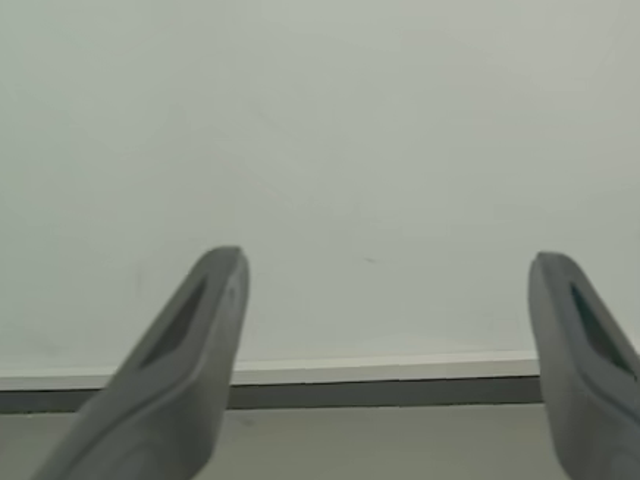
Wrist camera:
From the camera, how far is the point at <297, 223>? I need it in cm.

73.9 centimetres

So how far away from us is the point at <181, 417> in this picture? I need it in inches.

3.4 inches

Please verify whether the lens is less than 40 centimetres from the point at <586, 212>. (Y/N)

N

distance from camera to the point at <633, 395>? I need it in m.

0.079 metres

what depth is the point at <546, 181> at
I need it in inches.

25.2 inches

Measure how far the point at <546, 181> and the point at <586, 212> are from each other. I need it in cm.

4.8 centimetres

